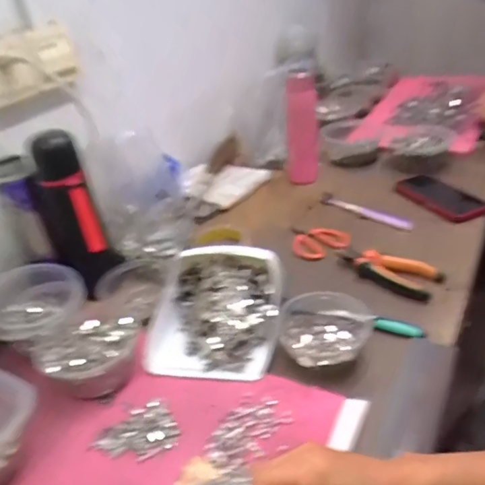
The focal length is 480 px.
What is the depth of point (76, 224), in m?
0.643
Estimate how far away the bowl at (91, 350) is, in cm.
56.8
